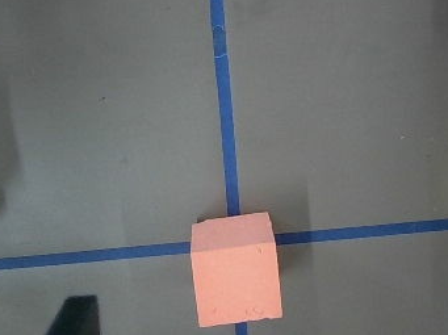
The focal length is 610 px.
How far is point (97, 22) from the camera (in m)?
0.459
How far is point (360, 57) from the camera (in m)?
0.470
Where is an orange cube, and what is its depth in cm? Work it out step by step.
Location: (231, 250)
Endpoints: (229, 216), (241, 321)
Apparent span = sqrt((241 - 229)**2 + (321 - 216)**2) = 106 px
Actual span ~ 7.8 cm
Depth = focal length * actual span / apparent span = 610 * 7.8 / 106 = 44.9 cm
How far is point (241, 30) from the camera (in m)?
0.463
